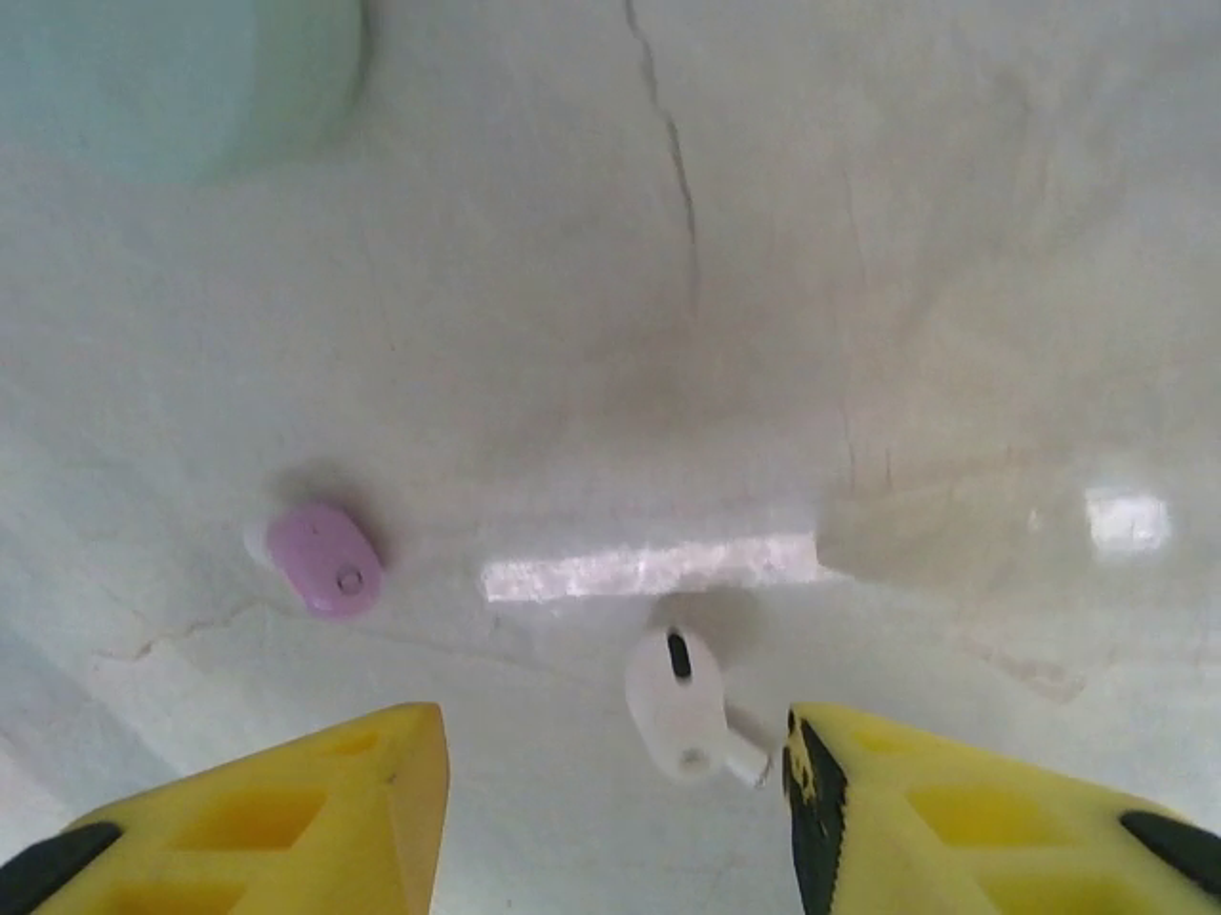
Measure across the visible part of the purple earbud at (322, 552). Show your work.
Actual size ~ 1.6 cm
Edge pixels: (290, 587), (354, 519)
Size in pixels = sqrt((354 - 290)**2 + (587 - 519)**2) = 93 px
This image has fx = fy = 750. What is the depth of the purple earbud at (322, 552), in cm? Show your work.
Distance from the camera = focal length * actual size / size in pixels = 750 * 1.6 / 93 = 12.9 cm
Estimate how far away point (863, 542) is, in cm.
10.5
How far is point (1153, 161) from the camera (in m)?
0.077
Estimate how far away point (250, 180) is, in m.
0.112
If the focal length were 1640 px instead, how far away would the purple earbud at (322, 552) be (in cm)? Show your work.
Distance from the camera = focal length * actual size / size in pixels = 1640 * 1.6 / 93 = 28.2 cm
